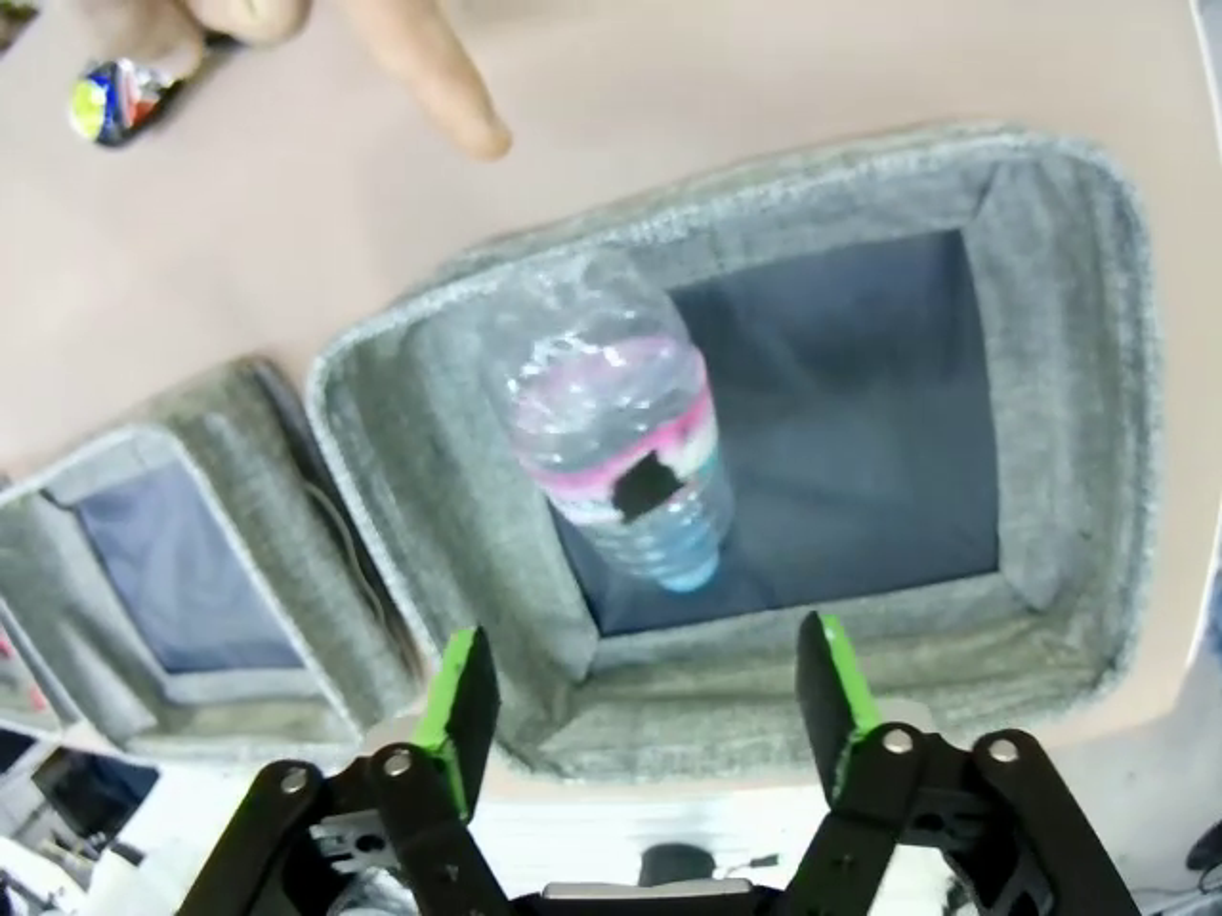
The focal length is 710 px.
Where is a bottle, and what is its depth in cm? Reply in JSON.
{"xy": [596, 380], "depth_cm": 19.4}
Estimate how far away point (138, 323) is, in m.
0.34
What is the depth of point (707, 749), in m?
0.29
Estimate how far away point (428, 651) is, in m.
0.27
